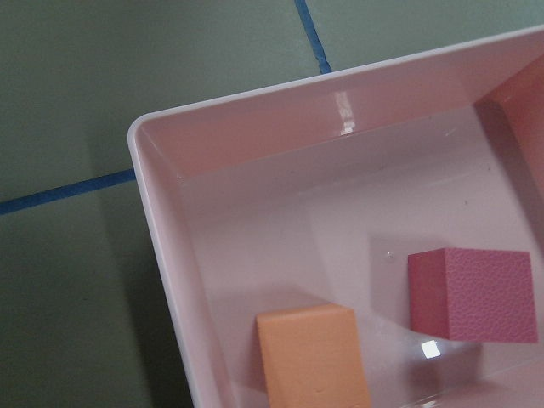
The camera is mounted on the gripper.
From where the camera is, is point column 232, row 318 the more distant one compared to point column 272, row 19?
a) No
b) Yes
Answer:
a
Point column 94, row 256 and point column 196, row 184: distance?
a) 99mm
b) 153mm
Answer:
a
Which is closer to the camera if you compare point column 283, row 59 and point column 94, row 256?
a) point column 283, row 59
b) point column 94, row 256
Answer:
b
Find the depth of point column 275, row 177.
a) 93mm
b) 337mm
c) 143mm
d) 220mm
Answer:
b
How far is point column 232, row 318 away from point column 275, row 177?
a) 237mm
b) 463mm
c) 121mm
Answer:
c
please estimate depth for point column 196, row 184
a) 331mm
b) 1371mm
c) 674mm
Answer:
a
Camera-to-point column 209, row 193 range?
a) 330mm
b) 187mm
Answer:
a
